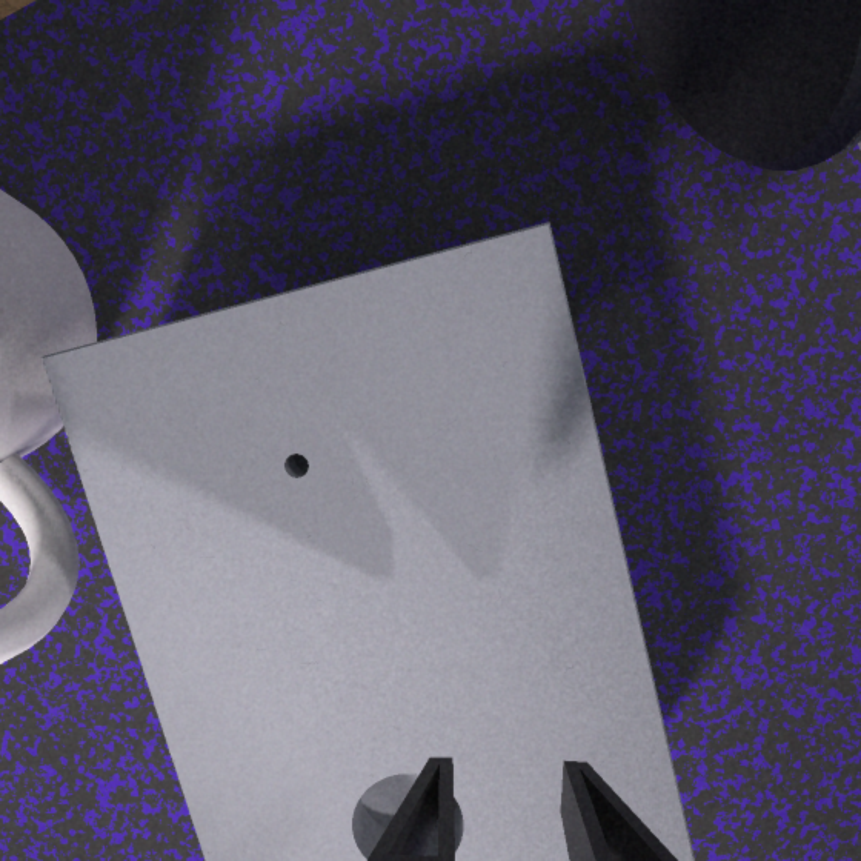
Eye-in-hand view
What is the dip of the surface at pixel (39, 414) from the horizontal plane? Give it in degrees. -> 83 degrees
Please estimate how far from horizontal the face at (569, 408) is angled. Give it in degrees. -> 0 degrees
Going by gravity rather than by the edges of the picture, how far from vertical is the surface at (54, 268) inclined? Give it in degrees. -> 7 degrees
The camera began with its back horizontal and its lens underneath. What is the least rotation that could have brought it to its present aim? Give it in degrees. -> 7 degrees
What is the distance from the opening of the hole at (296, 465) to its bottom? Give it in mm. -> 9 millimetres
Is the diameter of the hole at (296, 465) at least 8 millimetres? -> No
